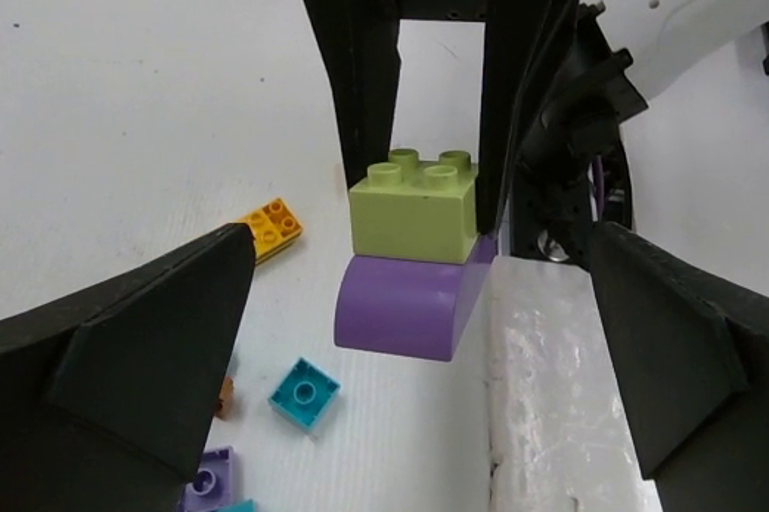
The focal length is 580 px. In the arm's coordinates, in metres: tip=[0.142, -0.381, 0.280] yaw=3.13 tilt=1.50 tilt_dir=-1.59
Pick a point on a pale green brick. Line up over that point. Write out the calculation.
Pale green brick: at (411, 207)
Going straight down, the gripper lands at: (414, 243)
Offset right in the picture: about -0.002 m
Offset up in the picture: about 0.008 m
Picture right, in the arm's axes = (cos(yaw), sin(yaw)) = (cos(3.13), sin(3.13)) = (-1.000, 0.012)
Picture up, in the arm's axes = (-sin(yaw), cos(yaw)) = (-0.012, -1.000)
Move = offset right * picture right + offset up * picture up = -0.002 * (-1.000, 0.012) + 0.008 * (-0.012, -1.000) = (0.002, -0.008) m
Target = tip + move = (0.142, -0.381) + (0.002, -0.008) = (0.144, -0.389) m
Length of the move = sqrt(0.002^2 + (-0.008)^2) = 0.008 m
Lined up already (within 0.02 m)? 0.008 < 0.02, so yes
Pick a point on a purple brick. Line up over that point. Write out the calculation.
Purple brick: at (207, 495)
Going straight down, the gripper lands at: (414, 243)
Offset right in the picture: about -0.080 m
Offset up in the picture: about -0.037 m
Picture right, in the arm's axes = (cos(yaw), sin(yaw)) = (cos(3.13), sin(3.13)) = (-1.000, 0.012)
Picture up, in the arm's axes = (-sin(yaw), cos(yaw)) = (-0.012, -1.000)
Move = offset right * picture right + offset up * picture up = -0.080 * (-1.000, 0.012) + (-0.037) * (-0.012, -1.000) = (0.080, 0.036) m
Target = tip + move = (0.142, -0.381) + (0.080, 0.036) = (0.222, -0.345) m
Length of the move = sqrt(0.080^2 + 0.036^2) = 0.088 m
Lined up already (within 0.02 m)? 0.088 >= 0.02, so no
